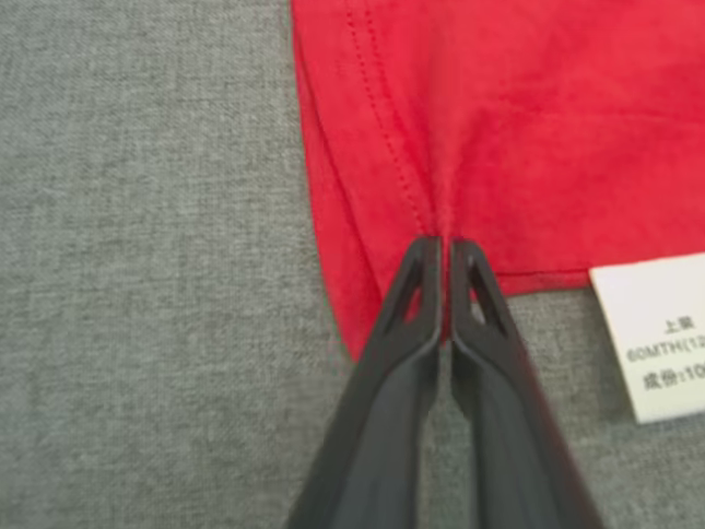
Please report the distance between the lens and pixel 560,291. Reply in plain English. It's roughly 11.0 cm from the lens.
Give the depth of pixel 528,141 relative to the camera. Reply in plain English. Depth: 11.9 cm.
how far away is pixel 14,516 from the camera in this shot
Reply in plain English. 10.2 cm from the camera.
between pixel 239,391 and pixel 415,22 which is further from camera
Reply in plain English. Probably pixel 415,22.
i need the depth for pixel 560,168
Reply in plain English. Maybe 11.7 cm.
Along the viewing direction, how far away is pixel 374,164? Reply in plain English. Close to 11.9 cm.
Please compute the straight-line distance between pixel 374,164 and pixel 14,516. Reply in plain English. approx 9.2 cm
